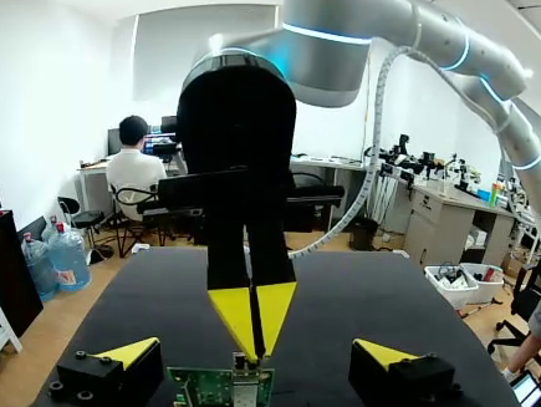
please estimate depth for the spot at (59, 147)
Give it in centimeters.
184.3 cm

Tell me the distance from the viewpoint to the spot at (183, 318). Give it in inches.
14.4 in

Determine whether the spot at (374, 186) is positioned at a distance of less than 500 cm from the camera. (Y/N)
Y

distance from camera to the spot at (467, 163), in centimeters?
243.7 cm

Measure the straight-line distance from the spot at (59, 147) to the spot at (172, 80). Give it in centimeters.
142.9 cm

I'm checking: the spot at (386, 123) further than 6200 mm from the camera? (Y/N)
N

